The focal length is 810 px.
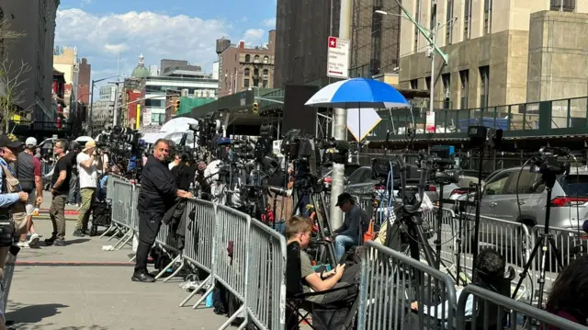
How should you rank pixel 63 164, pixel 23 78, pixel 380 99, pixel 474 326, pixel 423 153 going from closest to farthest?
pixel 474 326 → pixel 423 153 → pixel 380 99 → pixel 63 164 → pixel 23 78

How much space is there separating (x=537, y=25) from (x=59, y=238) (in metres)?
27.0

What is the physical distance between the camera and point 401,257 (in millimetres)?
4559

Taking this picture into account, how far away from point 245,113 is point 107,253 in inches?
1717

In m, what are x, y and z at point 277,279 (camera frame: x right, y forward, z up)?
(-0.12, 6.22, -0.89)

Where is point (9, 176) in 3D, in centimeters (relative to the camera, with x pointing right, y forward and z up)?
(-288, 816, -12)

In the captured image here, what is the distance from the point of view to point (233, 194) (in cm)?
1246

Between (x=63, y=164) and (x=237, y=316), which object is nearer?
(x=237, y=316)

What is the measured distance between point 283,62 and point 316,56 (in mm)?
11487

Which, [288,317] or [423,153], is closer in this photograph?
[288,317]

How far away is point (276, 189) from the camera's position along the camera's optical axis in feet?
37.0

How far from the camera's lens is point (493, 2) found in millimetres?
38594

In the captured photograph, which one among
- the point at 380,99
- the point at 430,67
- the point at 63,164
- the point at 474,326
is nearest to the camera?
the point at 474,326

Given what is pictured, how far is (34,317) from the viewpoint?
8.15 metres

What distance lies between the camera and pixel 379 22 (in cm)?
5125

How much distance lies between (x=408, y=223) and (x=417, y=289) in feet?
11.8

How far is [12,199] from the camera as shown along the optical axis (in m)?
7.27

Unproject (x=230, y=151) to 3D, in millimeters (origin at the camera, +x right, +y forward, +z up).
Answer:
(-1045, 13195, 225)

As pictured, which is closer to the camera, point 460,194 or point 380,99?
point 380,99

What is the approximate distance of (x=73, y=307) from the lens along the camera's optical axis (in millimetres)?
8695

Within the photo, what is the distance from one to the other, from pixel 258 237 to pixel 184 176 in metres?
6.68

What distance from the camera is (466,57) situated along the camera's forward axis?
4097cm

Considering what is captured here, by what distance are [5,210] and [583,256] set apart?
5.37 m
